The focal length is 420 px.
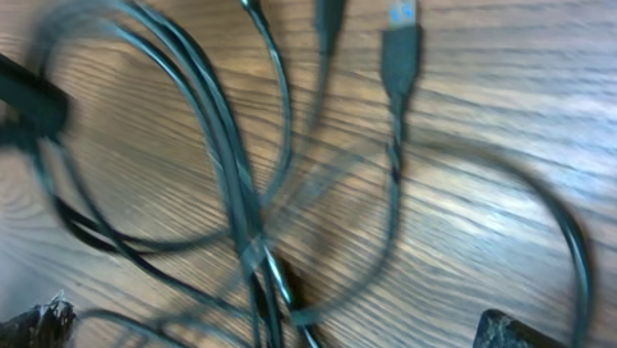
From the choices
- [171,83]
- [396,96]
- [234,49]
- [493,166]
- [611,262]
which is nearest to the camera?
[611,262]

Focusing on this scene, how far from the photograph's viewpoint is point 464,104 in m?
0.167

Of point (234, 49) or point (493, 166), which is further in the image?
point (234, 49)

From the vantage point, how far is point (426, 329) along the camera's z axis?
170 mm

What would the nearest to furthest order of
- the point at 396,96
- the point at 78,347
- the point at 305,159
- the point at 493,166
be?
the point at 493,166 < the point at 396,96 < the point at 305,159 < the point at 78,347

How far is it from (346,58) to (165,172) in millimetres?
147

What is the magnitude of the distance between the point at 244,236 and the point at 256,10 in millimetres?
126

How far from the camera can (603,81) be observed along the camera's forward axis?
14.3 centimetres

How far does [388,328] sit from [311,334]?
41 millimetres

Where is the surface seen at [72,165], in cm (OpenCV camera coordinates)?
(-21.1, -0.8, 35.3)

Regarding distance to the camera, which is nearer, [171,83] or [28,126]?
[28,126]

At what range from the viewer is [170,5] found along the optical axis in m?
0.282

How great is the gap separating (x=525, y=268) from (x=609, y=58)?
0.245 ft

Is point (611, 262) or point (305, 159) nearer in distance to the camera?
point (611, 262)

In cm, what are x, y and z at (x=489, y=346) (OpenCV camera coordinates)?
(3.9, 3.7, 9.2)

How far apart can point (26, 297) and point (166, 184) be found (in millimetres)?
257

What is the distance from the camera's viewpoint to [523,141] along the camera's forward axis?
15.5 cm

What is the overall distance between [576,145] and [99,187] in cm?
31.7

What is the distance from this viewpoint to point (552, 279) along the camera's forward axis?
0.483 feet

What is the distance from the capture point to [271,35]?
227 mm

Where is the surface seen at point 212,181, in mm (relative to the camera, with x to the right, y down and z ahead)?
(-58, 4, 247)

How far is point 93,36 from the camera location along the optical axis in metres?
0.343

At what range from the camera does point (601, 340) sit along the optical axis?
139mm
